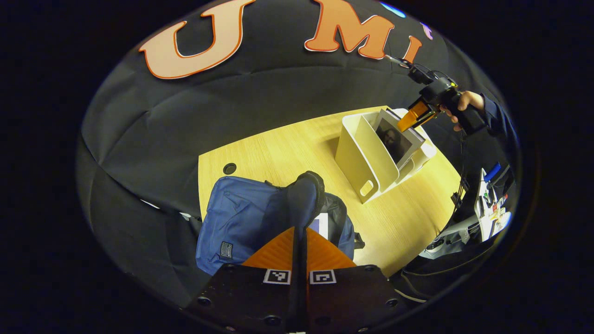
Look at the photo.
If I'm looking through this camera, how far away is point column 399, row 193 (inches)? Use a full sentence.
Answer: The range from the camera to point column 399, row 193 is 17.8 inches.
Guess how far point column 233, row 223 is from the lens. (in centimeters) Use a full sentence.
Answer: From the viewpoint of this photo, point column 233, row 223 is 32.4 centimeters away.
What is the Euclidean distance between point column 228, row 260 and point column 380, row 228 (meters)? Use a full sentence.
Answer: Point column 380, row 228 lies at a distance from point column 228, row 260 of about 0.446 meters.
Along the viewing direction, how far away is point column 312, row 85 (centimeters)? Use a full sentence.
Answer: The distance from the camera to point column 312, row 85 is 47.0 centimeters.
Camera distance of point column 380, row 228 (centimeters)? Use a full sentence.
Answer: From where the picture was taken, point column 380, row 228 is about 38.7 centimeters away.
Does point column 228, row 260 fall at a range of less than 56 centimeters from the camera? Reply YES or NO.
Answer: YES
